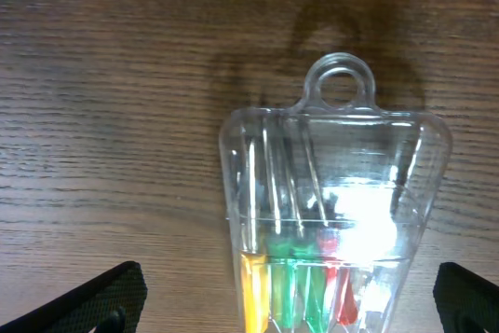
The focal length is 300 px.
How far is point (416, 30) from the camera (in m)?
0.092
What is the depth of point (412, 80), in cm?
10.0
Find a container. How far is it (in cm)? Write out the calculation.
Pixel: (332, 168)
Edges: (226, 195), (435, 193)
Size in the image = sqrt((435 - 226)**2 + (195 - 193)**2) = 209 px
True size ~ 8.6 cm
Distance from the camera = focal length * true size / size in the image = 300 * 8.6 / 209 = 12.3 cm
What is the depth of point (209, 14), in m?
0.090
